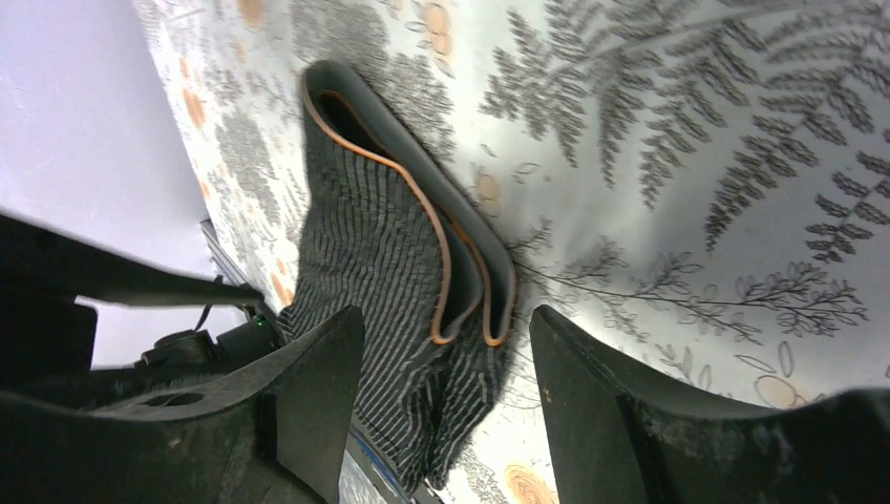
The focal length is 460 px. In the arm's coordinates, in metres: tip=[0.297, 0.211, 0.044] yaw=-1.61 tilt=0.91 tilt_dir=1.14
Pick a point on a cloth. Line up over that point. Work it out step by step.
Cloth: at (656, 133)
Spot straight below the gripper: (524, 271)
Gap right in the picture: about 0.039 m
Gap up in the picture: about 0.061 m
Picture right, in the arm's axes = (cos(yaw), sin(yaw)) = (cos(-1.61), sin(-1.61)) = (-0.039, -0.999)
Picture up, in the arm's axes = (-sin(yaw), cos(yaw)) = (0.999, -0.039)
Move = gap right * picture right + gap up * picture up = 0.039 * (-0.039, -0.999) + 0.061 * (0.999, -0.039) = (0.059, -0.041) m
Goal = tip + move = (0.297, 0.211) + (0.059, -0.041) = (0.356, 0.170) m
Distance to move = sqrt(0.059^2 + (-0.041)^2) = 0.072 m
Lined up before moving (within 0.02 m)? 0.072 >= 0.02, so no
